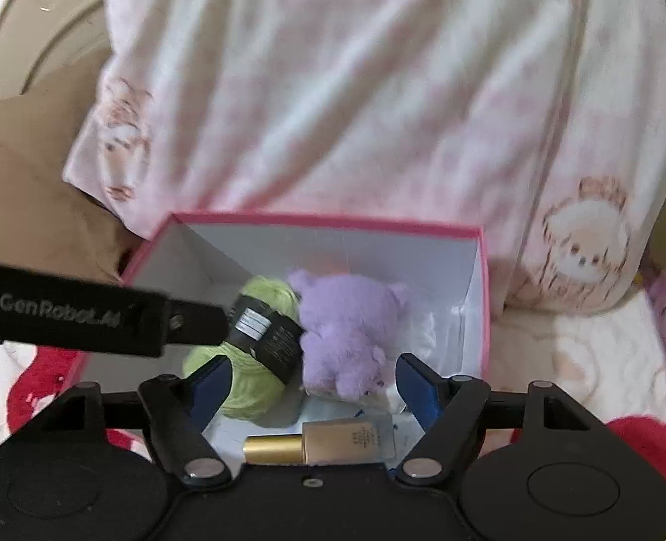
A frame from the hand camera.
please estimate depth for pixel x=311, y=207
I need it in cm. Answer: 33.6 cm
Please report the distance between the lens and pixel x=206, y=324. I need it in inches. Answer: 5.6 in
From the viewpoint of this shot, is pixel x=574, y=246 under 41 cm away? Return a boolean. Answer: true
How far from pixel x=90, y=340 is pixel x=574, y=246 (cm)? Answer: 32.9 cm
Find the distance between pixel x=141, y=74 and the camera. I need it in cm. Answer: 29.2 cm
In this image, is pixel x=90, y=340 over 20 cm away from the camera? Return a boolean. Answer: false
